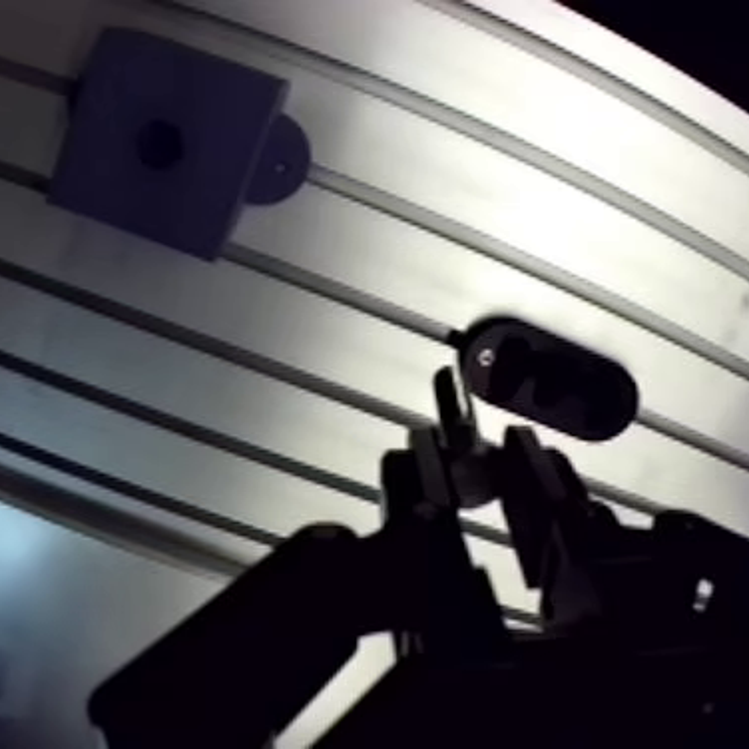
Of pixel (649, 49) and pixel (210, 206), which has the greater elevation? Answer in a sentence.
Of pixel (649, 49) and pixel (210, 206), pixel (210, 206) is higher.
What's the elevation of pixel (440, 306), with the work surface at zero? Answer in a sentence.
Relative to the work surface, the height of pixel (440, 306) is 0.0 centimeters.
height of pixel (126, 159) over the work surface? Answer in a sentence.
Pixel (126, 159) is 7.1 centimeters above the work surface.
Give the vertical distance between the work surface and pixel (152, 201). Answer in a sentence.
Measured up from the work surface, pixel (152, 201) is at 7.0 centimeters.
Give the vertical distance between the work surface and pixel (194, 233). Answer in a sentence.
Pixel (194, 233) is 7.0 centimeters above the work surface.
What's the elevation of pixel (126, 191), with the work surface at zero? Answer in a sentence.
Relative to the work surface, the height of pixel (126, 191) is 7.0 centimeters.
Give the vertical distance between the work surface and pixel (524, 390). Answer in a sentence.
Measured up from the work surface, pixel (524, 390) is at 2.5 centimeters.
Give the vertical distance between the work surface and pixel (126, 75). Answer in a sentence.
Measured up from the work surface, pixel (126, 75) is at 7.1 centimeters.
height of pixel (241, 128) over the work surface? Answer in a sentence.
Relative to the work surface, the height of pixel (241, 128) is 7.1 centimeters.
